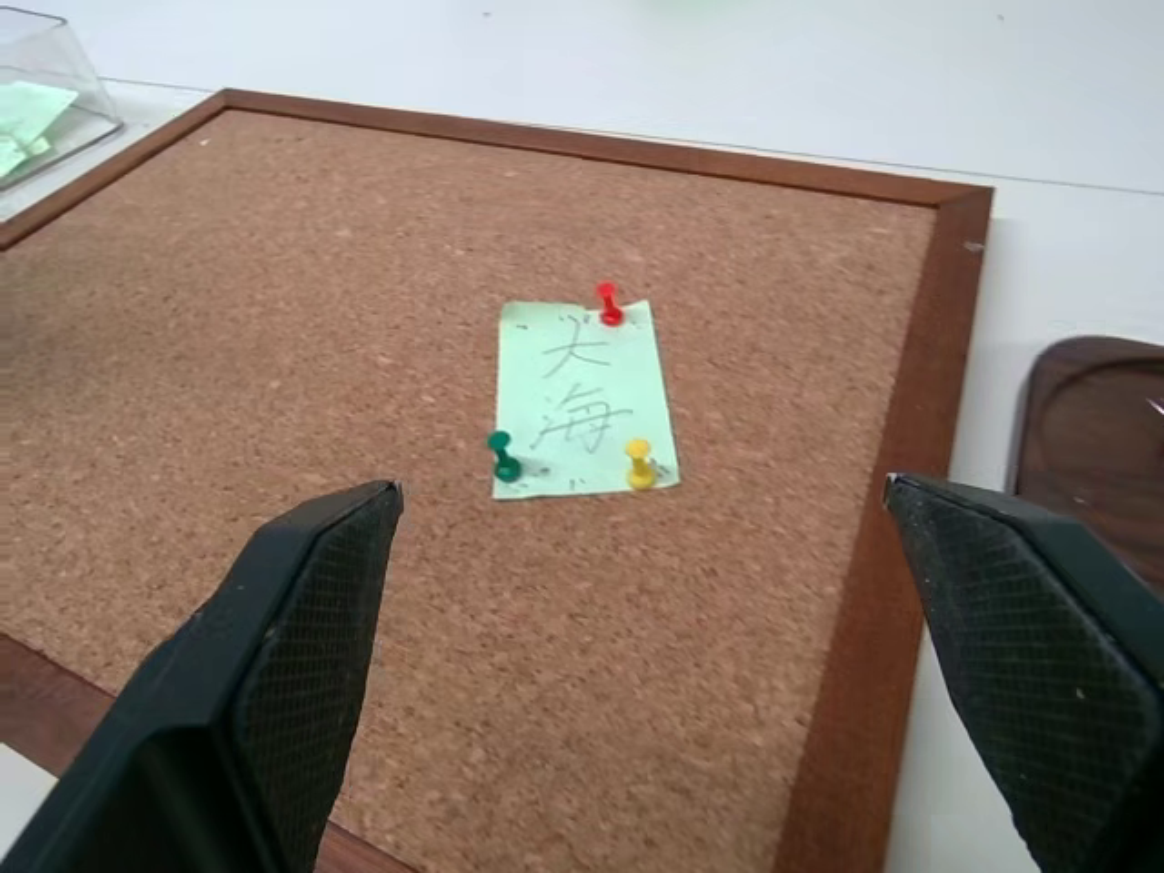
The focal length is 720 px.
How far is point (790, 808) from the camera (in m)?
0.134
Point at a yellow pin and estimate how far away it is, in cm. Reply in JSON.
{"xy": [637, 464], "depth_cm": 18.3}
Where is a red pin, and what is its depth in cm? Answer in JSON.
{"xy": [610, 302], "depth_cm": 23.1}
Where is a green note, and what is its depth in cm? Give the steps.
Location: (582, 399)
Edge pixels: (496, 402), (665, 392)
Size in the image = √((665 − 496)² + (402 − 392)²) = 169 px
True size ≈ 5.0 cm
Depth = focal length × true size / size in the image = 720 × 5.0 / 169 = 21.3 cm
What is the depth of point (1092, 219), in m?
0.265
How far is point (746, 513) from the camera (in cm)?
18.0
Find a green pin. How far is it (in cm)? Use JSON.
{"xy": [504, 457], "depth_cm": 19.3}
